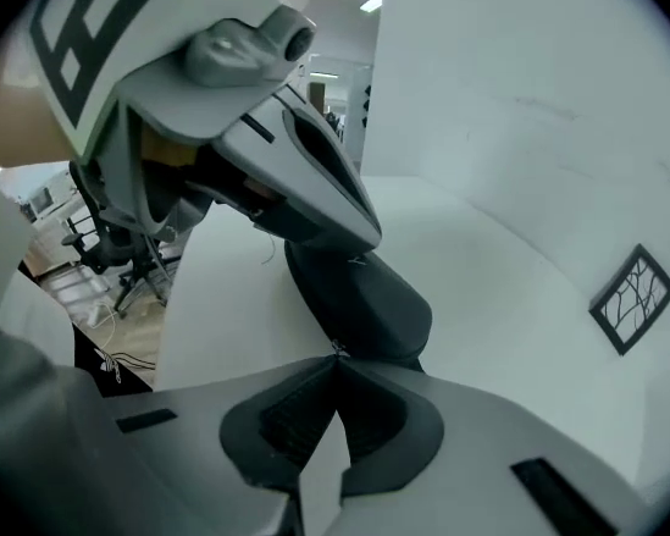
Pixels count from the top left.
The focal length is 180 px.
point x=403, y=117 vs point x=464, y=252, which is further away
Tell me briefly.
Point x=403, y=117 sits farther back.

Roughly how far is point x=455, y=195 from point x=403, y=117 in the actual scene? (in inches) Tell me briefly.
It's about 14.1 inches.

From where this photo was taken, how far away is point x=486, y=243? (in inches) Tell me briefly.
The camera is 10.5 inches from point x=486, y=243.

